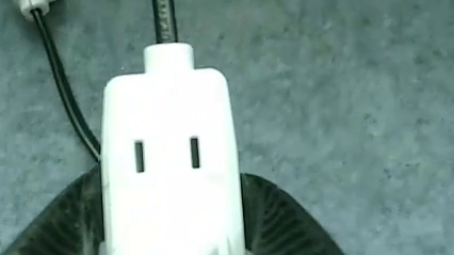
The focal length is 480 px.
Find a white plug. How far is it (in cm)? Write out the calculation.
Location: (172, 190)
Edge pixels: (102, 187), (241, 201)
Size in the image = sqrt((241 - 102)**2 + (201 - 187)**2) = 140 px
Real size ~ 3.1 cm
Depth = focal length * real size / size in the image = 480 * 3.1 / 140 = 10.6 cm
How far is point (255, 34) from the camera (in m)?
0.195
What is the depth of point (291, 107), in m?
0.187
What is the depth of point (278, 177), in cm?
18.0
